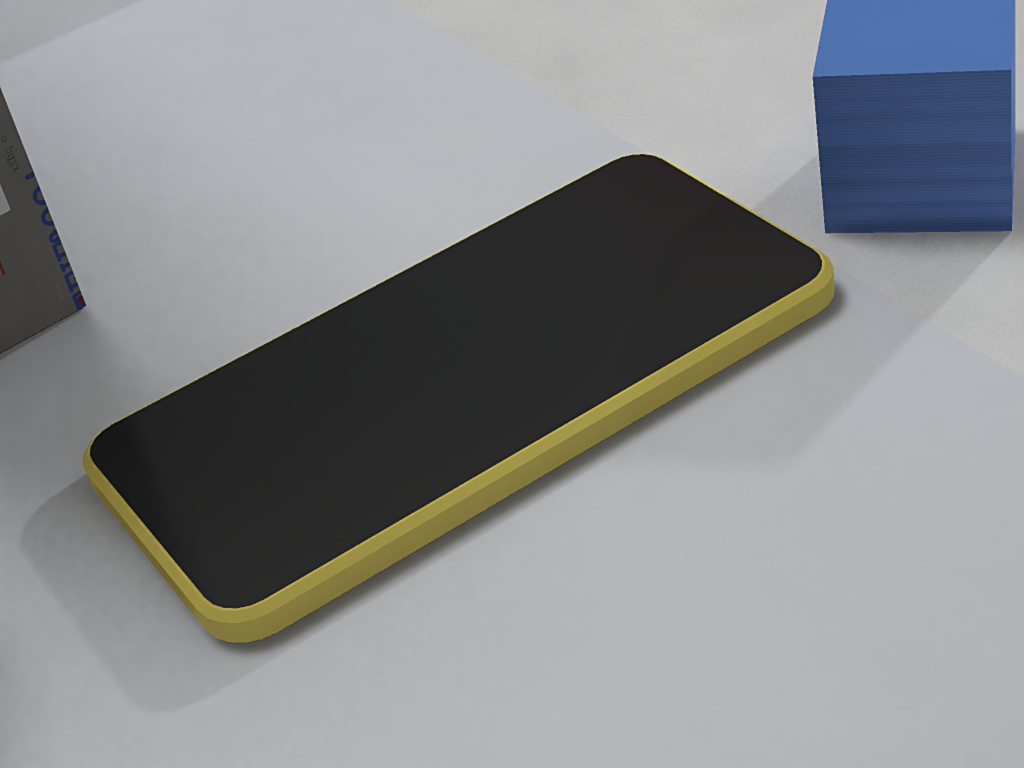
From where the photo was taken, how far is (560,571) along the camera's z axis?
1.075 feet

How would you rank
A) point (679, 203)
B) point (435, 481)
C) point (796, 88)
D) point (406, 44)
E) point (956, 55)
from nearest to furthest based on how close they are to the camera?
1. point (435, 481)
2. point (956, 55)
3. point (679, 203)
4. point (796, 88)
5. point (406, 44)

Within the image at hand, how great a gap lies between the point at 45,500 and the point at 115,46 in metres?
0.190

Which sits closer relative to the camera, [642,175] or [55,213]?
[642,175]

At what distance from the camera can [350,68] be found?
48.3cm

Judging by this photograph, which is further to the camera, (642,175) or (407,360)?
(642,175)

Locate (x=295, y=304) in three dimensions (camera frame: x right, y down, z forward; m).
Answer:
(-0.047, -0.017, 0.405)

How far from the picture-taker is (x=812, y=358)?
0.361 m

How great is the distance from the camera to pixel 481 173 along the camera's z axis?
0.433 metres

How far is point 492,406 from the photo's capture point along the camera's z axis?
353 millimetres

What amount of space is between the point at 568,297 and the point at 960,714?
12.5 cm

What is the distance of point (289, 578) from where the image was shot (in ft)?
1.070

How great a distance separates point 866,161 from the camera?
37.9cm

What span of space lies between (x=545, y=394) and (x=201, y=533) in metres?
0.069

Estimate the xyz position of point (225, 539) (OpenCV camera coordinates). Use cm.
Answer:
(-5.2, 2.8, 33.7)

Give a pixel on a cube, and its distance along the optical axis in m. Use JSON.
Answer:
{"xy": [916, 115], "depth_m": 0.369}

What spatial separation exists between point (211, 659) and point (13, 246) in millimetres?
120

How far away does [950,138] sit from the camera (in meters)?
0.371
